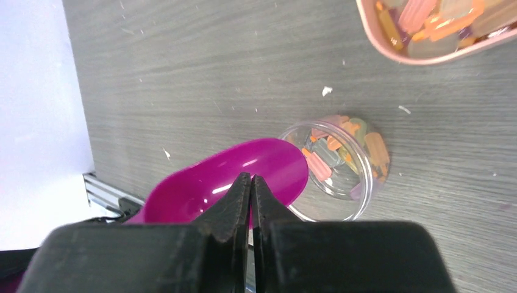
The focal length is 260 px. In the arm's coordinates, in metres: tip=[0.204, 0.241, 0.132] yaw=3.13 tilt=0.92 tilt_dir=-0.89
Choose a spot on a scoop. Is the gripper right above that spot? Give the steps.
Scoop: pixel (187, 192)
Going straight down, the gripper lands at: (292, 165)
Offset right in the picture ≈ -0.045 m
Offset up in the picture ≈ -0.015 m
Picture right, in the arm's axes = (cos(yaw), sin(yaw)) = (cos(3.13), sin(3.13)) = (-1.000, 0.012)
Picture up, in the arm's axes = (-sin(yaw), cos(yaw)) = (-0.012, -1.000)
Move = offset right × picture right + offset up × picture up = -0.045 × (-1.000, 0.012) + (-0.015) × (-0.012, -1.000) = (0.045, 0.014) m
Goal = tip + move = (0.204, 0.241) + (0.045, 0.014) = (0.249, 0.255) m
Length of the move = √(0.045² + 0.014²) = 0.047 m
Lined up (within 0.02 m)? 0.047 ≥ 0.02, so no
